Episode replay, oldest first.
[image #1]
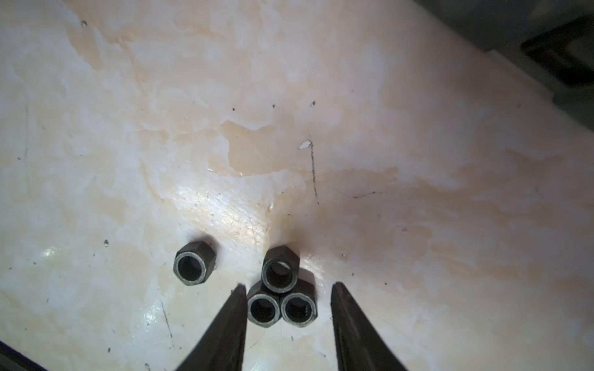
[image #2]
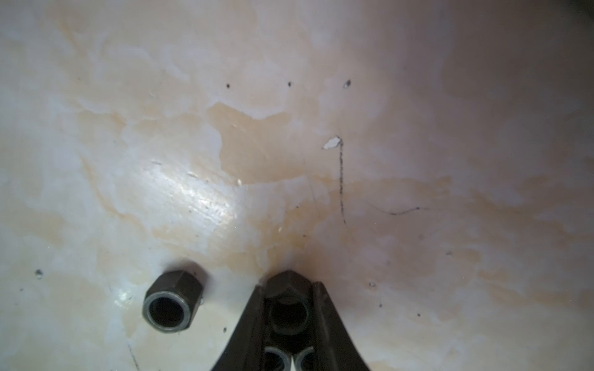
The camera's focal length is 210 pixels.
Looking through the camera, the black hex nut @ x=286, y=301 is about 0.094 meters away.
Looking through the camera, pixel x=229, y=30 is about 0.074 meters away.
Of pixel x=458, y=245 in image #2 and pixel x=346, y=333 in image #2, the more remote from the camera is pixel x=458, y=245 in image #2.
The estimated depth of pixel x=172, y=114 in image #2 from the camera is 0.081 meters.
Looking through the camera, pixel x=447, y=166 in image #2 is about 0.085 meters away.
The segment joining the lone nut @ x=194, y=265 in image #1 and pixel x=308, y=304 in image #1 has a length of 0.071 meters.
